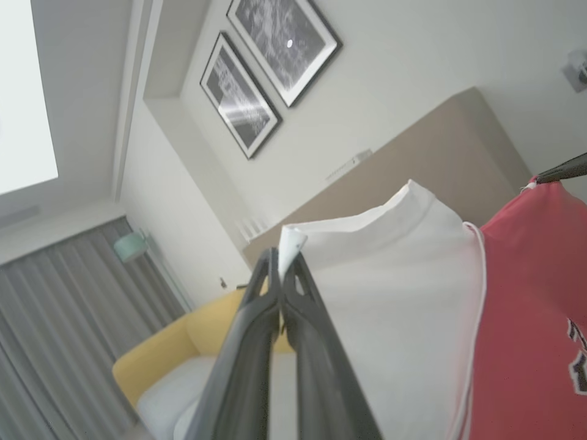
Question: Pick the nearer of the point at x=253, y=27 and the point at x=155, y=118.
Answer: The point at x=253, y=27.

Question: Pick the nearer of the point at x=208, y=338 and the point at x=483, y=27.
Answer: The point at x=483, y=27.

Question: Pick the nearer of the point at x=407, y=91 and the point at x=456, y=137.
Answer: The point at x=456, y=137.

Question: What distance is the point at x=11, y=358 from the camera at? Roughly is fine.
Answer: 2.5 meters.

